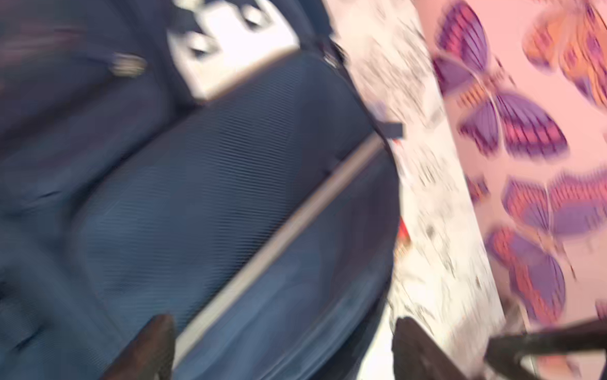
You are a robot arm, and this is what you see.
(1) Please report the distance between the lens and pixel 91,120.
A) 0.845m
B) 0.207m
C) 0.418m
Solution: B)
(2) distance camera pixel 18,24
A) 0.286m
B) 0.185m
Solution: B)
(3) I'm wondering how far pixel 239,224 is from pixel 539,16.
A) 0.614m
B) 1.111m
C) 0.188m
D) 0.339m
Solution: A)
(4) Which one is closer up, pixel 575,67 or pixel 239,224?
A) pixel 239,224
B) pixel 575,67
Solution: A)
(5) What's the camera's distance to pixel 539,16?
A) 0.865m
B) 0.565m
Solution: B)
